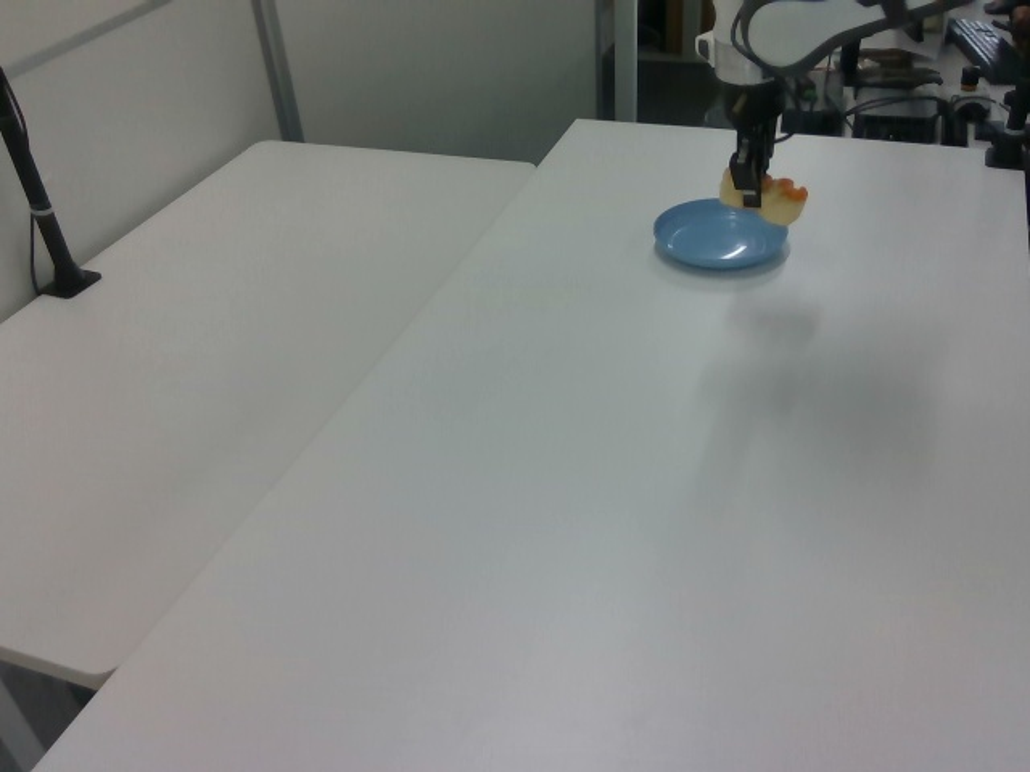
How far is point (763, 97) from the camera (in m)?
1.151
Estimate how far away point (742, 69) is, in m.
1.125
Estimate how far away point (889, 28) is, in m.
0.934
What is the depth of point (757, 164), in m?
1.223
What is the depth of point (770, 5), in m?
0.971
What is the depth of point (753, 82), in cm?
113.2
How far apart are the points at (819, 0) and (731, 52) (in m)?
0.178
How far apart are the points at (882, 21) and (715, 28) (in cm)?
23.8
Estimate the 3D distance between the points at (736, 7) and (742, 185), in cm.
22.8
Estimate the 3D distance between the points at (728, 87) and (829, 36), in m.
0.214
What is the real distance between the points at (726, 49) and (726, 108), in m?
0.082
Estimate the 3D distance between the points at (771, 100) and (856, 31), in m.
0.212
